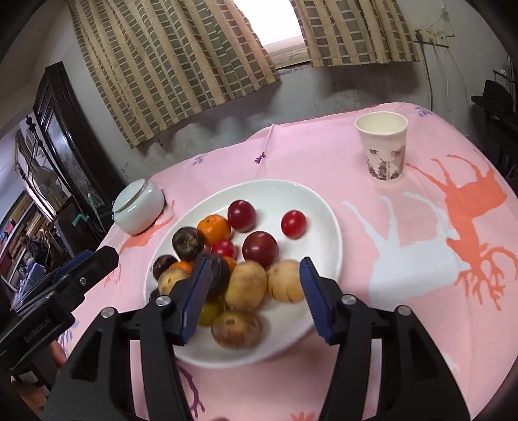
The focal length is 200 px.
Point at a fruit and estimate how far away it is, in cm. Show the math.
Pixel: (259, 246)
Opposite edges: (244, 241), (278, 255)
Size in pixels = sqrt((278 - 244)**2 + (255 - 241)**2) = 37 px
Actual size ~ 3.7 cm
Depth = focal length * actual size / size in pixels = 200 * 3.7 / 37 = 20.0 cm
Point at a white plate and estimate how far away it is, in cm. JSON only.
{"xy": [287, 322], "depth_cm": 15.9}
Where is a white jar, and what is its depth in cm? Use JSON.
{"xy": [137, 206], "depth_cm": 36.9}
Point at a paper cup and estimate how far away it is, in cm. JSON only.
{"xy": [384, 149], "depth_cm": 19.0}
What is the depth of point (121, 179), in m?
1.287
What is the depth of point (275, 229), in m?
0.251
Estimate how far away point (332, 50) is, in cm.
51.4
